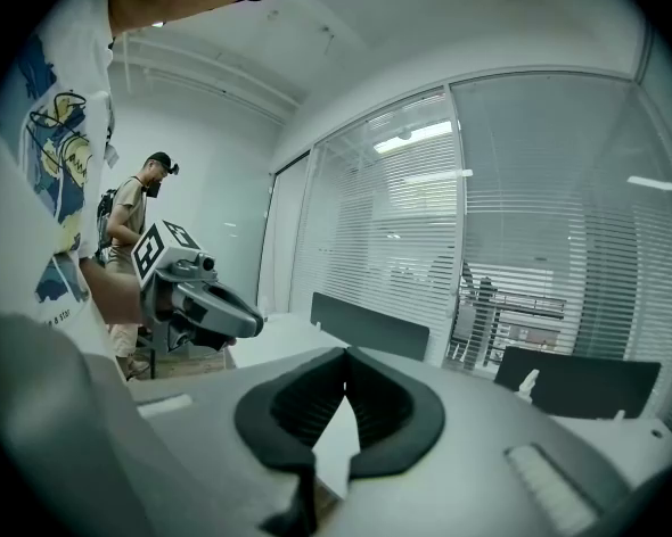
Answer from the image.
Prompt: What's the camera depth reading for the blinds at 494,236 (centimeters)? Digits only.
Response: 53

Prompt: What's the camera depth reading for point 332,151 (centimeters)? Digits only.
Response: 126

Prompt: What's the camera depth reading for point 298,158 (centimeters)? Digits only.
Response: 163

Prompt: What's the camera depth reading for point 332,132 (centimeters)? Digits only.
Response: 124

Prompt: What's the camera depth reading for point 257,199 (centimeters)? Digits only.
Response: 209

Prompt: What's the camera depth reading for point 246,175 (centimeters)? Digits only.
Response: 195

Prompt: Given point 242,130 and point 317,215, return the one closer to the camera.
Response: point 317,215

